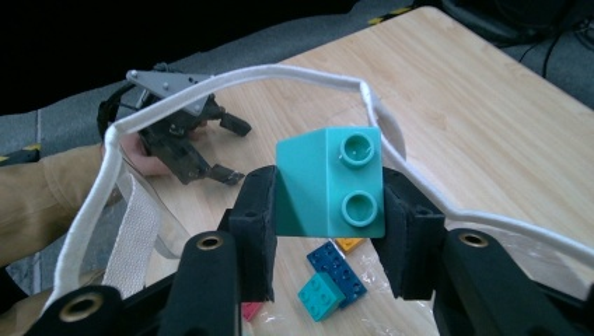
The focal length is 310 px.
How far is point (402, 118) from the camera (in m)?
0.43
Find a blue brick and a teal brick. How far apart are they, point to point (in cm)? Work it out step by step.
Blue brick: at (327, 261), depth ≈ 31.6 cm
Teal brick: at (328, 206), depth ≈ 8.5 cm
Gap in the image plane ≈ 8.9 cm
Depth gap = 31.6 − 8.5 = 23.1 cm
Distance = √(gap in the image plane² + depth gap²) = √(8.9² + 23.1²) = 24.8 cm
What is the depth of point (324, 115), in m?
0.44
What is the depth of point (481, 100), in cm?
43.2
